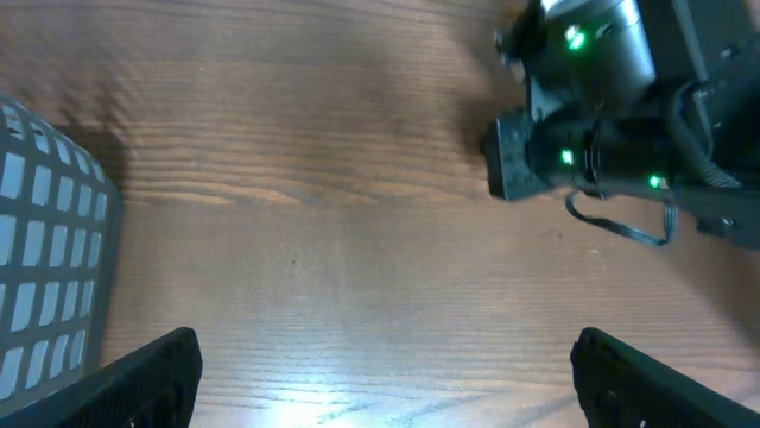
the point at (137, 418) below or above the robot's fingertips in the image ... below
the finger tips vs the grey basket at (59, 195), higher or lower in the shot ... lower
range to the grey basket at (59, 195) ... 24.9 centimeters
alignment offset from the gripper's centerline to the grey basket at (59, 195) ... left by 21.1 centimeters; down by 2.5 centimeters
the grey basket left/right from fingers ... left by 21.1 centimeters
